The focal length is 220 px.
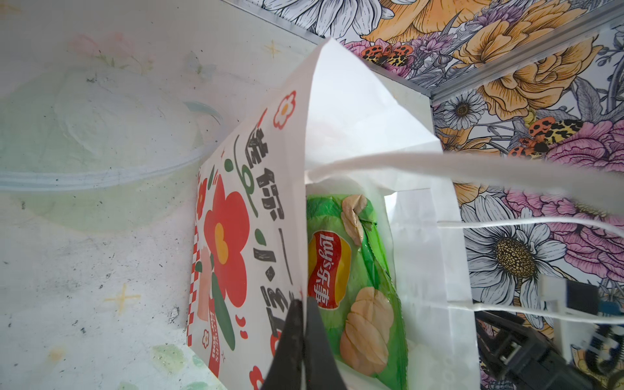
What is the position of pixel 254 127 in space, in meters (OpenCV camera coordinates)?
(-0.027, -0.030, 0.119)

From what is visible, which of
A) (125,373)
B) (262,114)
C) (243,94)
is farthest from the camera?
(243,94)

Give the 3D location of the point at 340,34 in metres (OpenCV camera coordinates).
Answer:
(0.085, -0.337, 0.517)

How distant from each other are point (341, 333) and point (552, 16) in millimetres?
792

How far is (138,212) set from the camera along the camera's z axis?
0.902 feet

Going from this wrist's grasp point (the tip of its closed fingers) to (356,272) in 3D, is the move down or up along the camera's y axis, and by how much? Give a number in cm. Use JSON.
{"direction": "down", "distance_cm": 3.1}

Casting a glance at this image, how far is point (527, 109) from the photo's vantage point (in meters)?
0.606

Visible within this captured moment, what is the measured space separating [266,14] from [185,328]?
1.714 feet

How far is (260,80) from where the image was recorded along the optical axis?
0.395 metres

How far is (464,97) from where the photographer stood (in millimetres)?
733

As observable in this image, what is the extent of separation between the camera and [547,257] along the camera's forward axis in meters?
0.570

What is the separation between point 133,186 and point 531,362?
20.03 inches

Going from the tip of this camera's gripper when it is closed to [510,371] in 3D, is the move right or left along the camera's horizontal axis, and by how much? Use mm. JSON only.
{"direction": "right", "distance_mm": 243}

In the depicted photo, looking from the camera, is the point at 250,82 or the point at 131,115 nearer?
the point at 131,115

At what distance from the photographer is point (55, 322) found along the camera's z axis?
0.742ft

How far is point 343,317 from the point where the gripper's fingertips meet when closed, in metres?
0.142

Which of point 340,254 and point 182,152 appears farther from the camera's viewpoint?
point 182,152

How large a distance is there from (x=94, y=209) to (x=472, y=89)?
97.3 centimetres

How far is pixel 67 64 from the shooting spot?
0.846 feet

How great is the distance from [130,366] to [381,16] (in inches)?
27.22

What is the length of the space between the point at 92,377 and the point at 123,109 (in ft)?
0.944

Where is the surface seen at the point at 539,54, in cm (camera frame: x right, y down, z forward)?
(62.6, -33.1, 58.1)

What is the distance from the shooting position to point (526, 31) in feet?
1.785

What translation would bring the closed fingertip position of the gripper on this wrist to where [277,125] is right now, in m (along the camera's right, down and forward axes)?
(-0.011, -0.077, 0.005)

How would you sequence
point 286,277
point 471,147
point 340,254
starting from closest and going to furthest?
point 286,277
point 340,254
point 471,147

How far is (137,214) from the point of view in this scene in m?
0.274
